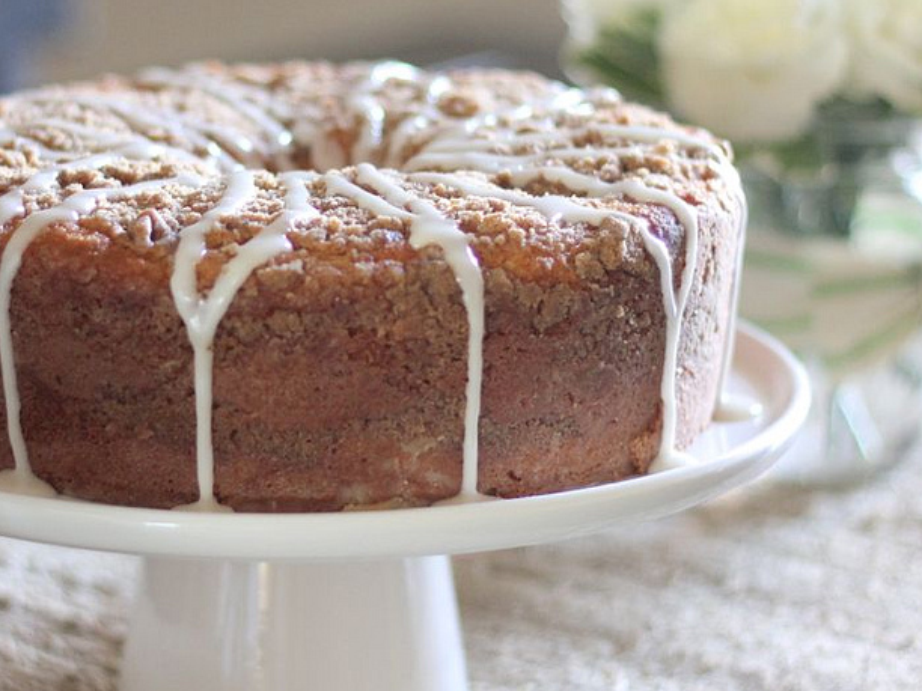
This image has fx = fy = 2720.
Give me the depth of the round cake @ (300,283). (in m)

0.744 m

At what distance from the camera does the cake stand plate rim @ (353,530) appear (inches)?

28.9 in

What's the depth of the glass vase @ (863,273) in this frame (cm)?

101.3 cm

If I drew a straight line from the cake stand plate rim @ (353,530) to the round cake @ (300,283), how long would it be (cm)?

6.9 cm

